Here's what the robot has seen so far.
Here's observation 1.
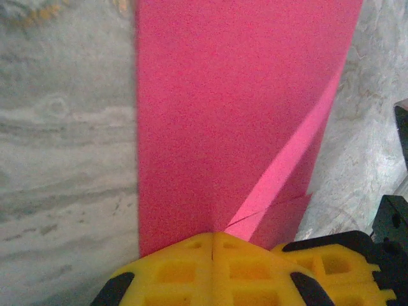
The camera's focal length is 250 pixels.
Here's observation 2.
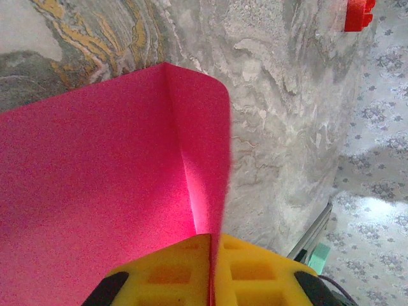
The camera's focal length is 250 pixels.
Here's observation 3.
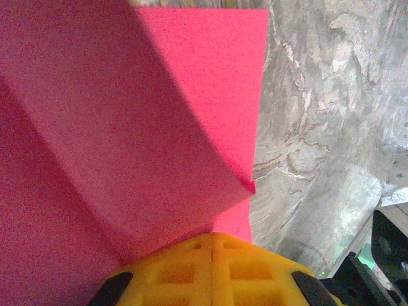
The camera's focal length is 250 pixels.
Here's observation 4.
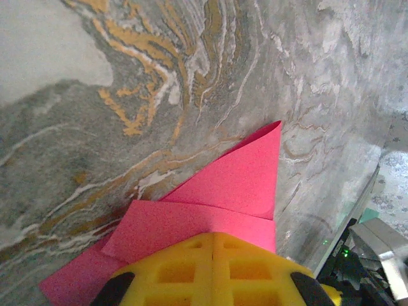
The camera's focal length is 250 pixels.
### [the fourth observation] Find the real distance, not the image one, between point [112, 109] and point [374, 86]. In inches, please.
It comes to 11.0 inches.

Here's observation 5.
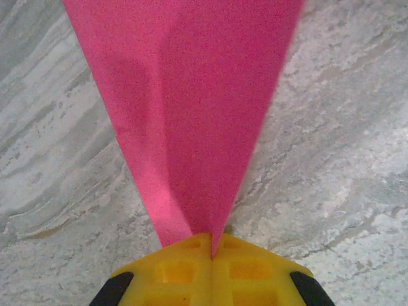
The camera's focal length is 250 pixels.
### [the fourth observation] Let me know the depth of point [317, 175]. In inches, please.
Point [317, 175] sits about 7.4 inches away.

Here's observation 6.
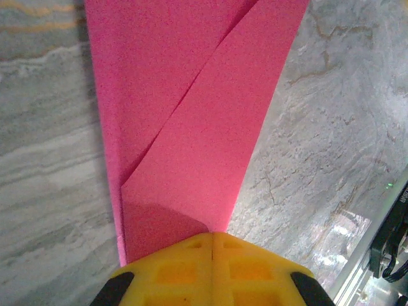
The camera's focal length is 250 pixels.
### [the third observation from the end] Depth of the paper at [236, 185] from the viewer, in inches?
3.6 inches.

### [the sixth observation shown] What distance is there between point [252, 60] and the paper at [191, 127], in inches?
Best guess: 1.3 inches.

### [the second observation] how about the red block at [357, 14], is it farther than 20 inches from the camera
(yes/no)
No

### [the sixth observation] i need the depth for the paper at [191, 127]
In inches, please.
It's roughly 2.9 inches from the lens.

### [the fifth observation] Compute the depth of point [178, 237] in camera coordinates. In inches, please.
3.7 inches or so.

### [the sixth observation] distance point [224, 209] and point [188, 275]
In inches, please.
Looks like 1.1 inches.

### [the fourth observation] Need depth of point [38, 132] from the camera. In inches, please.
Close to 1.7 inches.

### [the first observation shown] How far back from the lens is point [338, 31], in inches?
4.3 inches or so.

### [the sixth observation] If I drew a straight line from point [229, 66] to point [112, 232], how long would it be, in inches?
That's roughly 2.3 inches.

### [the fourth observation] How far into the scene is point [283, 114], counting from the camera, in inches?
4.4 inches, roughly.

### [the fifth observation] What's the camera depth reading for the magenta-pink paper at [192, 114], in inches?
Somewhere near 3.5 inches.

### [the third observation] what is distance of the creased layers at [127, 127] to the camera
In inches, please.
2.1 inches or so.

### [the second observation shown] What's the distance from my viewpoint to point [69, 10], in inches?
Roughly 3.1 inches.

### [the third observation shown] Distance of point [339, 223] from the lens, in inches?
11.1 inches.

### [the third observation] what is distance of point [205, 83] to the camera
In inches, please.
Estimated at 2.5 inches.

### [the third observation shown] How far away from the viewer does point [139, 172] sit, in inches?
Roughly 2.3 inches.

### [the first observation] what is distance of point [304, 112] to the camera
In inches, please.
That's 4.4 inches.

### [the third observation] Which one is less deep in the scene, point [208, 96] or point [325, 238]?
Pretty sure it's point [208, 96].

